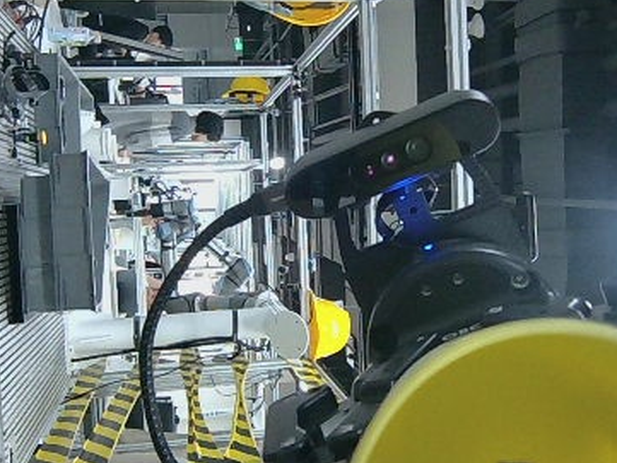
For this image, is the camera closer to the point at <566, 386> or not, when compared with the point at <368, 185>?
Yes.
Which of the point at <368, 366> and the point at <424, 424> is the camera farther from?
The point at <368, 366>.
